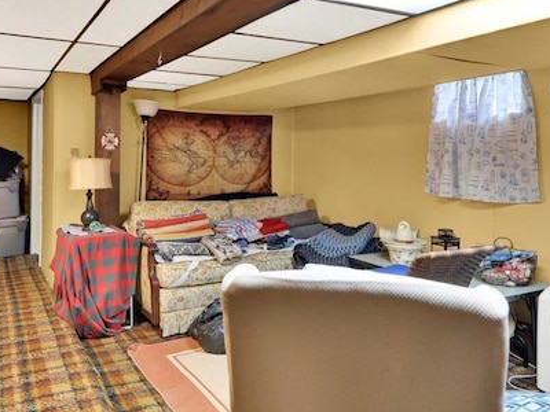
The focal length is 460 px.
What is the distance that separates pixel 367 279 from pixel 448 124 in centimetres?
293

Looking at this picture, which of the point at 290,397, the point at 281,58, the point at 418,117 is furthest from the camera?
the point at 418,117

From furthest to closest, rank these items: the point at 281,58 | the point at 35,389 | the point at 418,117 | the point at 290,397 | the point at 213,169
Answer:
1. the point at 213,169
2. the point at 418,117
3. the point at 281,58
4. the point at 35,389
5. the point at 290,397

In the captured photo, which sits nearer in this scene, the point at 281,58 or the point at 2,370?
the point at 2,370

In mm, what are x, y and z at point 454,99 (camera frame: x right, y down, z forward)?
(1362, -818, 3542)

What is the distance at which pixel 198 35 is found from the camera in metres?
2.26

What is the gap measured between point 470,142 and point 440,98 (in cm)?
45

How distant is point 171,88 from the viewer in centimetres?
448

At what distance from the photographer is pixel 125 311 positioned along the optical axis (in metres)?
3.58

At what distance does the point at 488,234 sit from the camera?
11.3 ft

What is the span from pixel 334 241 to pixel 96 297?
200 centimetres

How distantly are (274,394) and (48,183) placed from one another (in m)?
3.77

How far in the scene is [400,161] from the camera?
407 cm

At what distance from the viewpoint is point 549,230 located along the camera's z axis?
3.11 meters

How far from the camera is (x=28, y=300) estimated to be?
3.91m

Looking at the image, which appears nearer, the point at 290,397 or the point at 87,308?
the point at 290,397

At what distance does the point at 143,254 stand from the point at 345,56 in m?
2.20

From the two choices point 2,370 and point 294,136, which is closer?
point 2,370

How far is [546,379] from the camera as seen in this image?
2743mm

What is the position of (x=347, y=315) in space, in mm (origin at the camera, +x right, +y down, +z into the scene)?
(153, 233, 1010)

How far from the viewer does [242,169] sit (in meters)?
5.07

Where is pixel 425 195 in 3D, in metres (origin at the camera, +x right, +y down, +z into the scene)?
(1.23, -0.09, 3.86)

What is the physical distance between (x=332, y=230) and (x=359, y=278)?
3.41 meters
